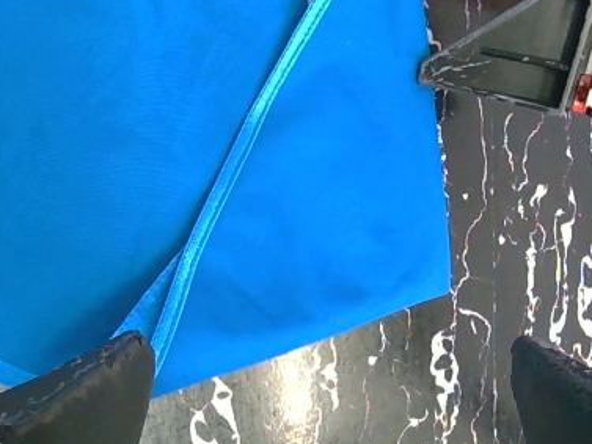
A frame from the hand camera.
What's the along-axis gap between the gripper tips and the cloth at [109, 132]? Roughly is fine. 5 inches along the approach axis.
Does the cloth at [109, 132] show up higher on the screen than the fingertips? Yes.
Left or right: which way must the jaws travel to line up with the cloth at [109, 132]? The cloth at [109, 132]? left.
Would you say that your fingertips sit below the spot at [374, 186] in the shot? Yes.
